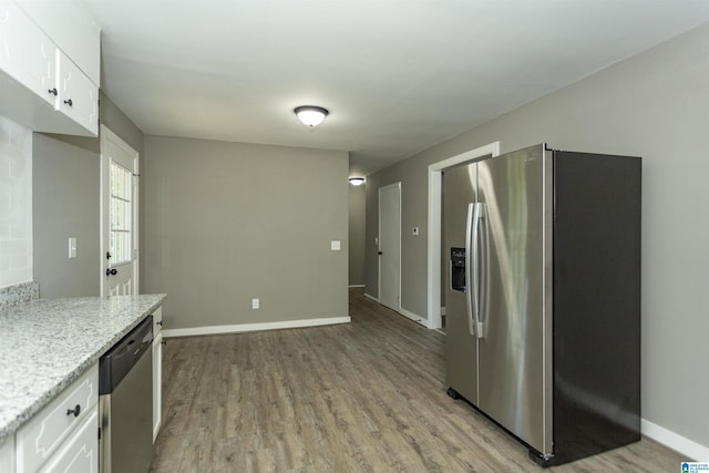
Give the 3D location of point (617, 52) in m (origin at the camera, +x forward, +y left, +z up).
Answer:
(2.37, -1.69, 1.18)

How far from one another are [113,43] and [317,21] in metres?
1.29

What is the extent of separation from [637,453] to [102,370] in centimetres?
280

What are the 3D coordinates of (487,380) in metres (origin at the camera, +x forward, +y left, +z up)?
(2.46, -0.89, -0.96)

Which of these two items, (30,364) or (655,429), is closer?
(30,364)

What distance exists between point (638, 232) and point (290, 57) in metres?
2.51

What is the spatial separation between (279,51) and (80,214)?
1798 millimetres

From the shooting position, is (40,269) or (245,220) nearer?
(40,269)

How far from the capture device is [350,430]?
2.43 metres

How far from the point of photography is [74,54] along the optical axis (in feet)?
5.87

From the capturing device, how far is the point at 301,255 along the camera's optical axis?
5.01 metres

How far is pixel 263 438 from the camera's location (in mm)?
2328

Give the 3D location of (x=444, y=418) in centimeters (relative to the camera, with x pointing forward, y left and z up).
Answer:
(258, -63, -128)

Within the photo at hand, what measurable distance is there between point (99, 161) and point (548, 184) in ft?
10.6

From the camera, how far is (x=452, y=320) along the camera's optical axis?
2.83 meters

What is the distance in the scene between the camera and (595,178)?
2.16 metres

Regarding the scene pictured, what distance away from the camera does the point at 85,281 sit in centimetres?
265

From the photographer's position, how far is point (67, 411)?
1.06m

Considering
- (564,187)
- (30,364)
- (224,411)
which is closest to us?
(30,364)

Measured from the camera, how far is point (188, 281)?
453 cm

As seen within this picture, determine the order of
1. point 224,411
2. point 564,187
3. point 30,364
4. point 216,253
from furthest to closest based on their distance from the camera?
1. point 216,253
2. point 224,411
3. point 564,187
4. point 30,364

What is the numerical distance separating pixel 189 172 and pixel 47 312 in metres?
3.06

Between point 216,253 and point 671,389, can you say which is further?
point 216,253
